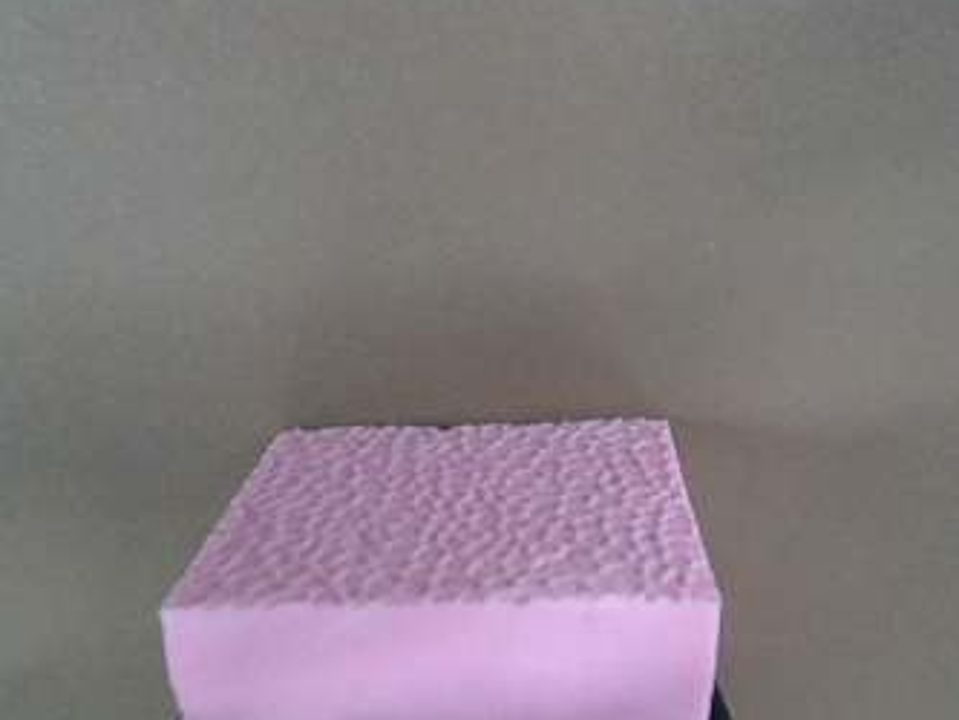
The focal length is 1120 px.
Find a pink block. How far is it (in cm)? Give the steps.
Location: (444, 632)
Edge pixels: (177, 699), (709, 699)
Span in the image = 709 − 177 = 532 px
Physical span ≈ 5.7 cm
Depth = focal length × physical span / span in the image = 1120 × 5.7 / 532 = 12.0 cm
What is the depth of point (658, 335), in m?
0.172
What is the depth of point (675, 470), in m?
0.151
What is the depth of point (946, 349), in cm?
17.2
